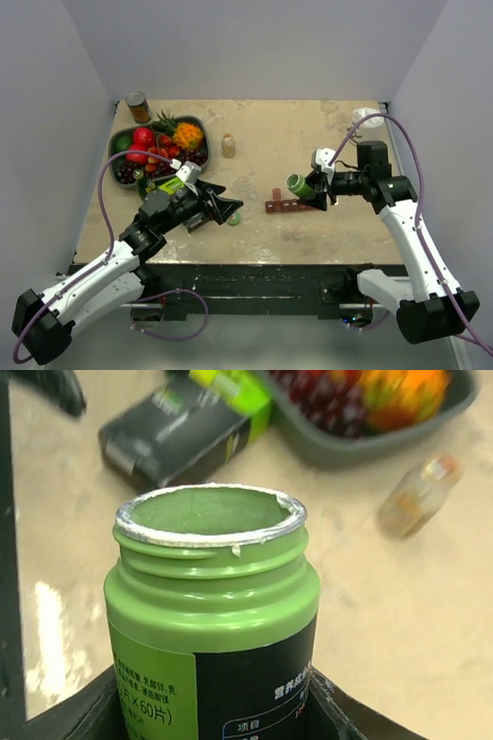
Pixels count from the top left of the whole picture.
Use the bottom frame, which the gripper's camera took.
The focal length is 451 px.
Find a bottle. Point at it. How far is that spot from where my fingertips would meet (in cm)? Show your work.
Where the fingertips would meet: pixel (216, 669), depth ~ 14.9 cm
Bottle: pixel (211, 677), depth ~ 9.0 cm
Ahead = object depth - fingertip depth = 9.0 - 14.9 = -5.9 cm
Right of the fingertips ~ 0.0 cm
Down from the fingertips ~ -0.6 cm
Distance = sqrt(ahead**2 + right**2 + down**2) = sqrt((-5.9)**2 + 0.0**2 + (-0.6)**2) = 5.9 cm
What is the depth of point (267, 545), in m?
0.083
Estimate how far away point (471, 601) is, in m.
0.493
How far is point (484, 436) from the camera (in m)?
0.587
